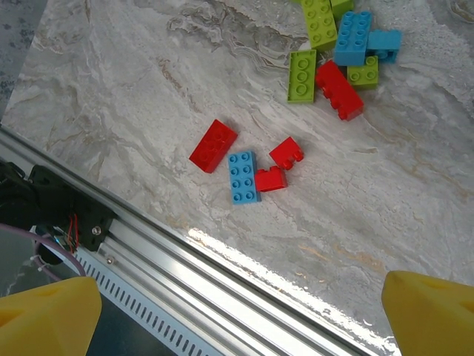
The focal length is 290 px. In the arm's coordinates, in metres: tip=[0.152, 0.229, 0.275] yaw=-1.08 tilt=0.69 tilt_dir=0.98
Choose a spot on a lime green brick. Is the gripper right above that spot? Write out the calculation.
Lime green brick: at (304, 59)
Where the gripper would land: (323, 239)
Gap right in the picture ~ -0.006 m
Gap up in the picture ~ 0.215 m
Picture right, in the arm's axes = (cos(yaw), sin(yaw)) = (cos(-1.08), sin(-1.08)) = (0.471, -0.882)
Picture up, in the arm's axes = (-sin(yaw), cos(yaw)) = (0.882, 0.471)
Move = gap right * picture right + gap up * picture up = -0.006 * (0.471, -0.882) + 0.215 * (0.882, 0.471) = (0.187, 0.107) m
Goal = tip + move = (0.152, 0.229) + (0.187, 0.107) = (0.339, 0.336) m
Distance to move = sqrt(0.187**2 + 0.107**2) = 0.215 m
Lined up (within 0.02 m)? 0.215 >= 0.02, so no
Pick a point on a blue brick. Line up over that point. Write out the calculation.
Blue brick: at (354, 27)
Where the gripper would land: (323, 239)
Gap right in the picture ~ 0.052 m
Gap up in the picture ~ 0.232 m
Picture right, in the arm's axes = (cos(yaw), sin(yaw)) = (cos(-1.08), sin(-1.08)) = (0.471, -0.882)
Picture up, in the arm's axes = (-sin(yaw), cos(yaw)) = (0.882, 0.471)
Move = gap right * picture right + gap up * picture up = 0.052 * (0.471, -0.882) + 0.232 * (0.882, 0.471) = (0.229, 0.063) m
Goal = tip + move = (0.152, 0.229) + (0.229, 0.063) = (0.381, 0.292) m
Distance to move = sqrt(0.229**2 + 0.063**2) = 0.238 m
Already lined up (within 0.02 m)? 0.238 >= 0.02, so no
